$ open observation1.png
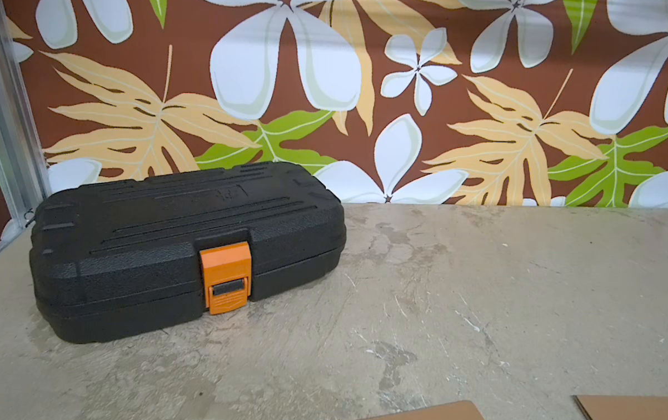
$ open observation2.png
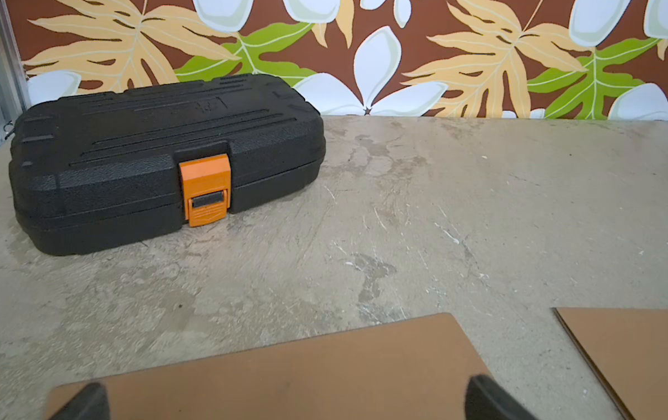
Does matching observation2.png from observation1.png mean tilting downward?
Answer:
yes
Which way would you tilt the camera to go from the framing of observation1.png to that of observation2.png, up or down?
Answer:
down
